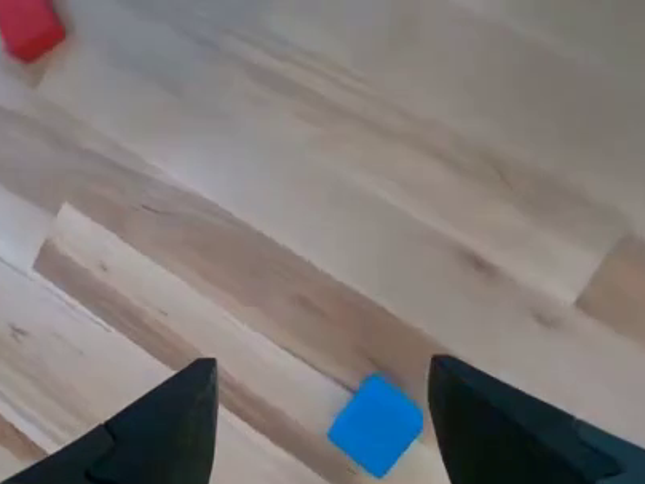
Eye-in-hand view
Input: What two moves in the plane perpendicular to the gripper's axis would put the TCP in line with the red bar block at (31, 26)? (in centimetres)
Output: left by 14.5 and up by 9.1
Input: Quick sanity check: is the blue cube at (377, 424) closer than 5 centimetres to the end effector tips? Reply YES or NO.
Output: NO.
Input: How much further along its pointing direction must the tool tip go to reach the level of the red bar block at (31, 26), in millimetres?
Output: 213
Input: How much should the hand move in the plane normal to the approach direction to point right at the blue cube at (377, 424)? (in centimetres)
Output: right by 3.1 and down by 7.5
